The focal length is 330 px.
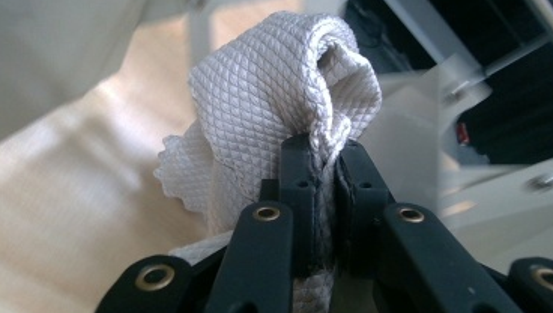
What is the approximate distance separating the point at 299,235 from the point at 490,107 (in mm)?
2138

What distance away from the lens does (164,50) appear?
0.775ft

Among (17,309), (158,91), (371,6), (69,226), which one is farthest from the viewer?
(371,6)

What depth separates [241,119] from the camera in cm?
10.7

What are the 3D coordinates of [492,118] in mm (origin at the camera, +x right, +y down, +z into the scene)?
(1257, -223, 1831)

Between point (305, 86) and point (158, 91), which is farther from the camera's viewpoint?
point (158, 91)

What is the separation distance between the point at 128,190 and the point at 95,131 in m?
0.04

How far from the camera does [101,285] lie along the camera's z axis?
0.16 m

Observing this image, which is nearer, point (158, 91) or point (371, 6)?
point (158, 91)

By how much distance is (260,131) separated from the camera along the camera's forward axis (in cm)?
10.5

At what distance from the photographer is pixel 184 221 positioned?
197 mm

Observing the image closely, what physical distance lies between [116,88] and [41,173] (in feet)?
0.22

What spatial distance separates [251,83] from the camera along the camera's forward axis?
10.5 cm

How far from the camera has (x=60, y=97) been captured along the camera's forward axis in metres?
0.18

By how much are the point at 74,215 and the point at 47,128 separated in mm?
49

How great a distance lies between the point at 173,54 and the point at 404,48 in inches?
80.55

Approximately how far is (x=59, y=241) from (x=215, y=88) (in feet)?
0.38

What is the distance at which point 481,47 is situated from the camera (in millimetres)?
1680

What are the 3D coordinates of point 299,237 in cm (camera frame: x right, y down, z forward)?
(0.6, 1.9, 7.9)

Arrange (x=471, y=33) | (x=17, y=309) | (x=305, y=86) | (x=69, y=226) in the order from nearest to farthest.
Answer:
1. (x=305, y=86)
2. (x=17, y=309)
3. (x=69, y=226)
4. (x=471, y=33)

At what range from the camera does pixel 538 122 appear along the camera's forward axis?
1696 millimetres

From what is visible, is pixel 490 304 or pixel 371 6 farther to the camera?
pixel 371 6

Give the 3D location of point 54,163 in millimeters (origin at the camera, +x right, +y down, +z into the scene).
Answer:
(-113, 3, 172)
